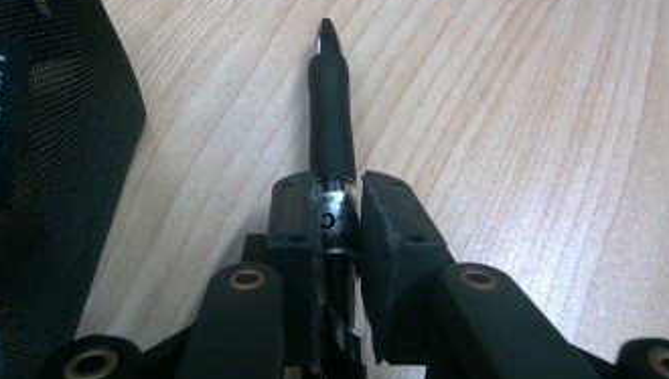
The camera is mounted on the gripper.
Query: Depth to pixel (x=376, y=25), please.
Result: 5.8 inches, roughly.
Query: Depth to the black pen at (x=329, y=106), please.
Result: 4.1 inches, roughly.
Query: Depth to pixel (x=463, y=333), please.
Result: 2.6 inches, roughly.
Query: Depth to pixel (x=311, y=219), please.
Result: 3.4 inches, roughly.
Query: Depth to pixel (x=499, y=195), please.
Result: 4.9 inches, roughly.
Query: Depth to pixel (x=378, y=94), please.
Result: 5.4 inches, roughly.
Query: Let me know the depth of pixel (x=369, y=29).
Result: About 5.8 inches.
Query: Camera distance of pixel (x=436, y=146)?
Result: It's roughly 5.1 inches from the lens.
